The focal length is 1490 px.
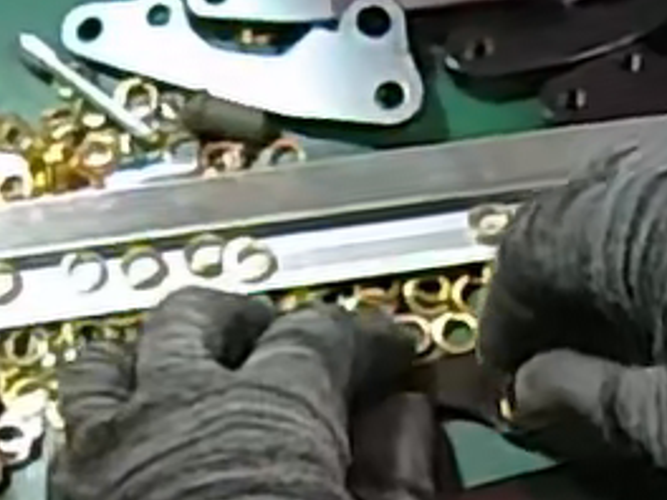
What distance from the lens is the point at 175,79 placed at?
17.36 inches

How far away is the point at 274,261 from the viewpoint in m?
0.40

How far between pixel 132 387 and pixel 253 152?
11.1 cm

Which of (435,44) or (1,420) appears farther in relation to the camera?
(435,44)

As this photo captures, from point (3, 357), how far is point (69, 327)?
19 millimetres

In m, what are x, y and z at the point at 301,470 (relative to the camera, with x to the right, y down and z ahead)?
(-0.006, 0.045, 0.299)

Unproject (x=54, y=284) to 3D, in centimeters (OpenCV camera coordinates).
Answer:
(-7.5, 0.9, 40.2)

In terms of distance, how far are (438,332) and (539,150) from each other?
0.06 meters

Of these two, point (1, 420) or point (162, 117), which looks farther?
point (162, 117)

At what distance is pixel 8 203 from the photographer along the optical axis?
41.9 cm

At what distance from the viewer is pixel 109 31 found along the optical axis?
0.45 m

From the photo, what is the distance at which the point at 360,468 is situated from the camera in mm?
343

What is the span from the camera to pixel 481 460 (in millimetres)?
371

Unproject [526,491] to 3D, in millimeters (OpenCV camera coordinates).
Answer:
(48, 60, 366)

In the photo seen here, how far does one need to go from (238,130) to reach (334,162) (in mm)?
31

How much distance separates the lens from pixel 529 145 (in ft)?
1.35

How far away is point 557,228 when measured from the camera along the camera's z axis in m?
0.31

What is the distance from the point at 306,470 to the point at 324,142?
0.15 meters

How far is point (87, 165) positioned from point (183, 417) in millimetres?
134

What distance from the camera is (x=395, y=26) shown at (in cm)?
43.3
